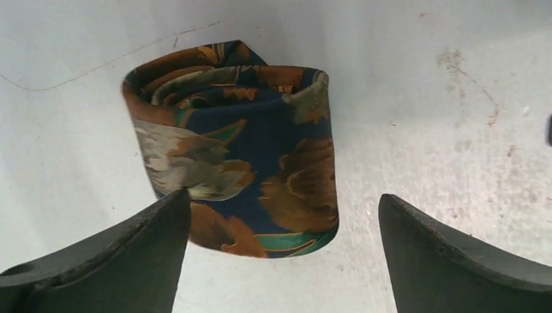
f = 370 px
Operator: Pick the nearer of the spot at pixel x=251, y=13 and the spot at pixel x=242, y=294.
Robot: spot at pixel x=251, y=13
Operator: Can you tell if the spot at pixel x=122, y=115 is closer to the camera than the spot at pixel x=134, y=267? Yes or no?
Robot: No
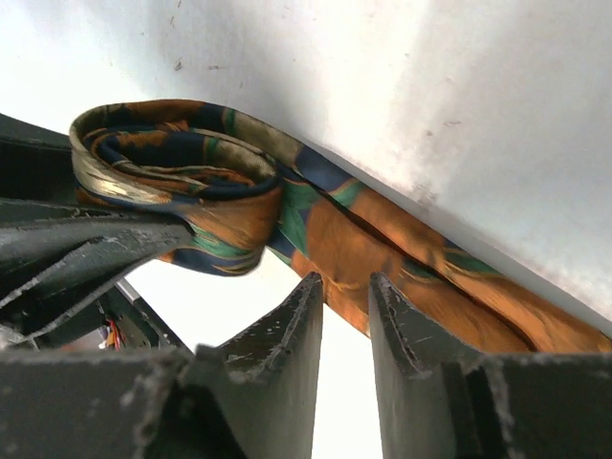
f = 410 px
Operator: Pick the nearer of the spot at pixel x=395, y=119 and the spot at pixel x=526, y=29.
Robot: spot at pixel x=526, y=29
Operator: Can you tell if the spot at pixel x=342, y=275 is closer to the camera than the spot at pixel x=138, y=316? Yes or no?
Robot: Yes
